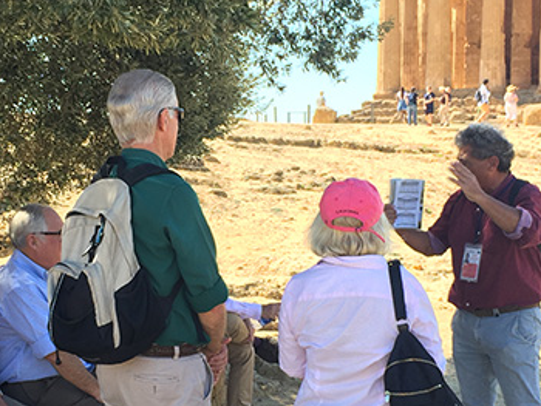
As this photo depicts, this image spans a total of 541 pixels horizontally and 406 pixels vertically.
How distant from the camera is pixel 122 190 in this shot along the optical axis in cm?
337

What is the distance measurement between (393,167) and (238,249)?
24.6ft

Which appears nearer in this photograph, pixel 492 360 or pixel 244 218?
pixel 492 360

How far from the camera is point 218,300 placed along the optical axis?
338cm

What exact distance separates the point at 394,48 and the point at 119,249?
42183 mm

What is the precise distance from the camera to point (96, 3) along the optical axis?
479 centimetres

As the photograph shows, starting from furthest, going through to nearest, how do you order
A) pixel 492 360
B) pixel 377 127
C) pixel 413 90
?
pixel 413 90
pixel 377 127
pixel 492 360

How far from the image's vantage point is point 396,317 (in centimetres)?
334

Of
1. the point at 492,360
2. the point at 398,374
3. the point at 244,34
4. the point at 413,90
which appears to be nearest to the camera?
the point at 398,374

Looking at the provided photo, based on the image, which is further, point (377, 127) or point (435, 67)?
point (435, 67)

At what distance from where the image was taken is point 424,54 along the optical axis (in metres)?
45.1

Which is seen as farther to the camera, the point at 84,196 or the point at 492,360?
the point at 492,360

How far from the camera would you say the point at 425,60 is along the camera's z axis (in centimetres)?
4341

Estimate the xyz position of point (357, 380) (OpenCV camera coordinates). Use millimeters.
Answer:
(313, 639, 3347)

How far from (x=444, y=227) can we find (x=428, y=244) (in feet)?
0.51

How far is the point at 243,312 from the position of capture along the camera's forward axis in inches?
185

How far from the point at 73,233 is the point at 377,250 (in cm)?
112

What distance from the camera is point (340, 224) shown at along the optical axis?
3.41 metres

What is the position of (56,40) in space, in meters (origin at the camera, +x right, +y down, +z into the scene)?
(-1.58, -1.20, 6.91)

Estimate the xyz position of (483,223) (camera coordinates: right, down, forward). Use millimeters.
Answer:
(1162, 112, 5171)

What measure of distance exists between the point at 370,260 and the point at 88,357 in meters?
1.08

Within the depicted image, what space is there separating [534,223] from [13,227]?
108 inches

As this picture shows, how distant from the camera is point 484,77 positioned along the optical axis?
1612 inches
